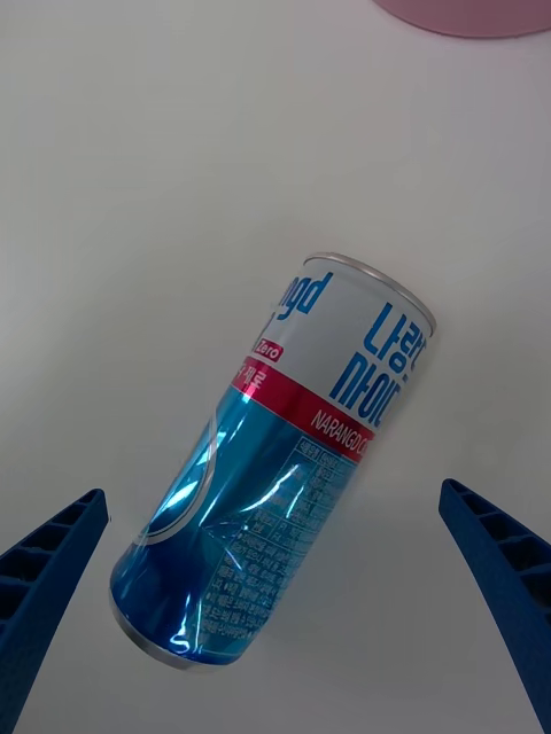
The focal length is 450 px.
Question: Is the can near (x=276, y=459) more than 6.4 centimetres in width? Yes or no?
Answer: no

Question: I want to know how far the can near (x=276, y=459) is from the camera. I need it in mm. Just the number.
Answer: 133

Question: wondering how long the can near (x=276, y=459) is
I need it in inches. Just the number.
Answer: 5.1

